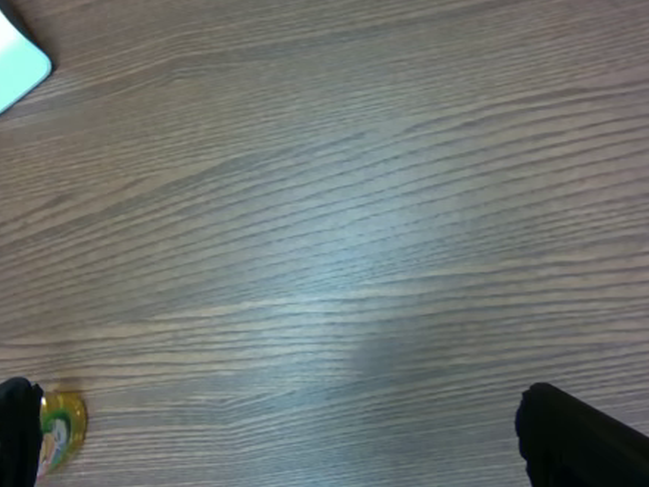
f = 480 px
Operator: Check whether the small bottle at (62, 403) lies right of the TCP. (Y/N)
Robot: N
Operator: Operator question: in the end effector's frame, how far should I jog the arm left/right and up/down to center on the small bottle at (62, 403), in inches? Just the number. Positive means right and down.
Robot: (-7.3, 8.3)
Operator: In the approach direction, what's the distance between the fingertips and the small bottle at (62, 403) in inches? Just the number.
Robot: 8.4
